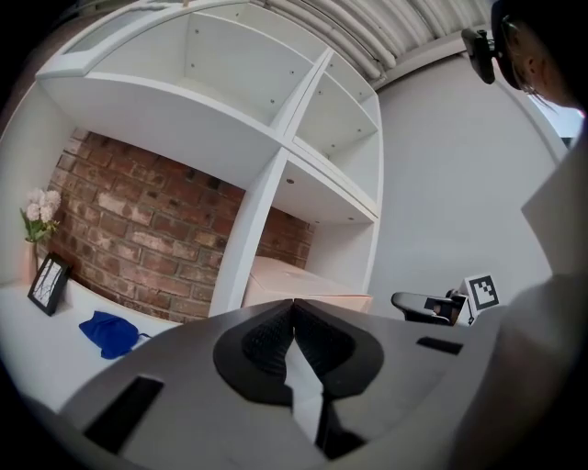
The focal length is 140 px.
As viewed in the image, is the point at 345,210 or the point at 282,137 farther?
the point at 345,210

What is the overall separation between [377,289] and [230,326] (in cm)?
65.9

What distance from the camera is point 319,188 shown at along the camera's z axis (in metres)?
0.241

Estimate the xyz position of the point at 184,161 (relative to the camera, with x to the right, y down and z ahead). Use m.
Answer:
(-0.284, -0.189, 0.280)

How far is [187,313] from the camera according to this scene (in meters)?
0.345

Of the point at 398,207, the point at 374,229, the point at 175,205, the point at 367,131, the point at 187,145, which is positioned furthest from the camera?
the point at 398,207

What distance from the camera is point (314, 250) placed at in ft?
1.506

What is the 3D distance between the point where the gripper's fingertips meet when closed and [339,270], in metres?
0.271

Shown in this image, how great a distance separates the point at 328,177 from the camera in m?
0.226

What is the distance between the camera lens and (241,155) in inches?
8.81

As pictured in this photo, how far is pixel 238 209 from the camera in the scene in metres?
0.445

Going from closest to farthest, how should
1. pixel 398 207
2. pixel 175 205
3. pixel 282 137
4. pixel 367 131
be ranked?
pixel 282 137 → pixel 175 205 → pixel 367 131 → pixel 398 207

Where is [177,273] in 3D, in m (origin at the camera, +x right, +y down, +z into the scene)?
(-0.352, 0.120, 0.341)

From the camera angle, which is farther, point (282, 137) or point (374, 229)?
point (374, 229)

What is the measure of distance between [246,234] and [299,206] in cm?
21.5

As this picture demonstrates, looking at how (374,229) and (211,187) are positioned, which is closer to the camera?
(374,229)

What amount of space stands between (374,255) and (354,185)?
0.570 feet

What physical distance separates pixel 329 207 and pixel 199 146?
304 mm

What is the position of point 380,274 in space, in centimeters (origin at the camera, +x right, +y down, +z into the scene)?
(39.2, 18.1, 55.0)

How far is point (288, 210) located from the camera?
41.9 cm

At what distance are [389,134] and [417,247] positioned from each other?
77.7cm

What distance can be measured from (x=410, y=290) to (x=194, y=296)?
77.8cm

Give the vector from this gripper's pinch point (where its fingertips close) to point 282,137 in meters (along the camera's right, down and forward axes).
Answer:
(-0.024, -0.194, 0.067)

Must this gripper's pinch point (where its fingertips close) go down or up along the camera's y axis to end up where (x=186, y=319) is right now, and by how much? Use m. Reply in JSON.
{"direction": "down", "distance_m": 0.228}

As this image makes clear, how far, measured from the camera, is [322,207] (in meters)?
0.320

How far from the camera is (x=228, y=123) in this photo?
152mm

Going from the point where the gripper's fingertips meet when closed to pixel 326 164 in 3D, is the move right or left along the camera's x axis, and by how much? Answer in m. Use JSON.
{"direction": "right", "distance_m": 0.049}
